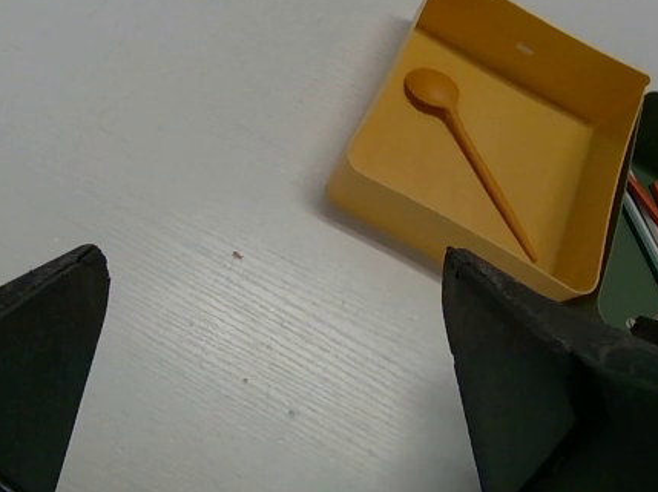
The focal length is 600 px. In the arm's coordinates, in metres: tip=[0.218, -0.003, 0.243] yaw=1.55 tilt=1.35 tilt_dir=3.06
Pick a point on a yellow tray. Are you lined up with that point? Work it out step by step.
Yellow tray: pixel (548, 106)
Spot straight below the gripper: (185, 390)
Gap right in the picture ≈ 0.283 m
Gap up in the picture ≈ 0.241 m
Picture right, in the arm's axes = (cos(yaw), sin(yaw)) = (cos(1.55), sin(1.55)) = (0.021, 1.000)
Picture up, in the arm's axes = (-sin(yaw), cos(yaw)) = (-1.000, 0.021)
Move = gap right * picture right + gap up * picture up = 0.283 * (0.021, 1.000) + 0.241 * (-1.000, 0.021) = (-0.235, 0.288) m
New position = tip + move = (0.218, -0.003) + (-0.235, 0.288) = (-0.017, 0.285) m
Distance to move = sqrt((-0.235)^2 + 0.288^2) = 0.372 m
Lined up (within 0.02 m)? 0.372 >= 0.02, so no
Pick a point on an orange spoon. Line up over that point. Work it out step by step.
Orange spoon: pixel (433, 91)
Spot straight below the gripper: (185, 390)
Gap right in the picture ≈ 0.174 m
Gap up in the picture ≈ 0.235 m
Picture right, in the arm's axes = (cos(yaw), sin(yaw)) = (cos(1.55), sin(1.55)) = (0.021, 1.000)
Picture up, in the arm's axes = (-sin(yaw), cos(yaw)) = (-1.000, 0.021)
Move = gap right * picture right + gap up * picture up = 0.174 * (0.021, 1.000) + 0.235 * (-1.000, 0.021) = (-0.231, 0.179) m
New position = tip + move = (0.218, -0.003) + (-0.231, 0.179) = (-0.013, 0.176) m
Distance to move = sqrt((-0.231)^2 + 0.179^2) = 0.292 m
Lined up to begin with (within 0.02 m)? 0.292 >= 0.02, so no
